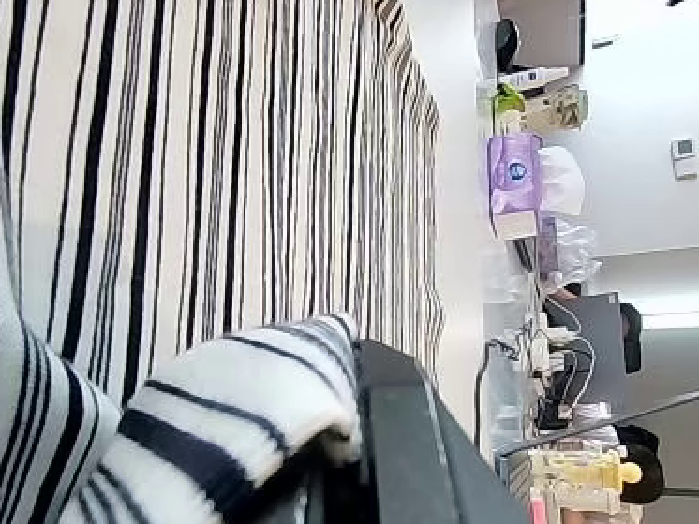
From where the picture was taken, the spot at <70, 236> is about 131 millimetres away.
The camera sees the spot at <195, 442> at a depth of 62 millimetres.
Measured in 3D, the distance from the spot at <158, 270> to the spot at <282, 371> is 100 millimetres.
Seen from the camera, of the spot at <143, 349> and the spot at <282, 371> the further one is the spot at <143, 349>.
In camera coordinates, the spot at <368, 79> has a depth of 348 millimetres.
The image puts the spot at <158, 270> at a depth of 157 millimetres.
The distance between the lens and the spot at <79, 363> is 126 millimetres.
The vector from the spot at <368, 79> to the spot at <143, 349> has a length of 248 millimetres.
